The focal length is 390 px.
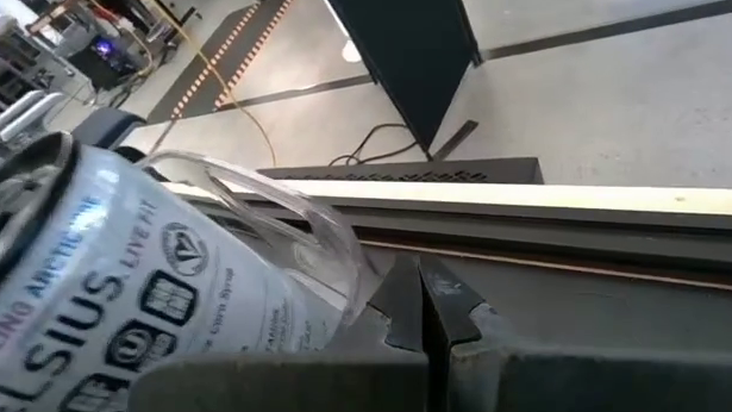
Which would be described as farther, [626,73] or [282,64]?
[282,64]

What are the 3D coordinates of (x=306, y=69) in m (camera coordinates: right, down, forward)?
(-0.356, -0.816, 2.305)

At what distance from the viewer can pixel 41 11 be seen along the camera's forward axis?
3154 mm

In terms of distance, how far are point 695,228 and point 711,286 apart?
23 mm

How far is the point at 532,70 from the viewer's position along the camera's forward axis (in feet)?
4.722

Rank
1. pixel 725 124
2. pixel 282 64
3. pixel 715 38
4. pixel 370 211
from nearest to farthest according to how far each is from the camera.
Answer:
pixel 370 211 → pixel 725 124 → pixel 715 38 → pixel 282 64

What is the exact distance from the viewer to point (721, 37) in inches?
44.75

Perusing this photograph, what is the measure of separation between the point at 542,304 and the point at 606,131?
47.20 inches

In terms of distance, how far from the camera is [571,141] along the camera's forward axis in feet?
3.901

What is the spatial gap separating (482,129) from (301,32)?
1.813 metres

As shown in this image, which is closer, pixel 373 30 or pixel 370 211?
pixel 370 211

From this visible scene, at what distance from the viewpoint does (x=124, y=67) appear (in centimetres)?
365.9

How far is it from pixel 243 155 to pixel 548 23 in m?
1.576

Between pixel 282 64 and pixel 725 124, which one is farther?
pixel 282 64

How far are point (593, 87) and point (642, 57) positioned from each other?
0.172 meters

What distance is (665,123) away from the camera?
1070mm

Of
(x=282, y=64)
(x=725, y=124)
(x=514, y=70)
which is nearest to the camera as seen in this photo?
(x=725, y=124)

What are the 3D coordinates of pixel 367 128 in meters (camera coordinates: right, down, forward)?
(0.005, -0.346, 1.711)

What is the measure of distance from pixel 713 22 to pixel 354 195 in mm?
1542

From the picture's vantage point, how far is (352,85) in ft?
6.477

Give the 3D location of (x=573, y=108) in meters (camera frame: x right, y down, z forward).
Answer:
(0.680, -0.319, 1.253)

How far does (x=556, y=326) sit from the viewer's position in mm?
165

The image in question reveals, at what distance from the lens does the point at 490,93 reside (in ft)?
4.846
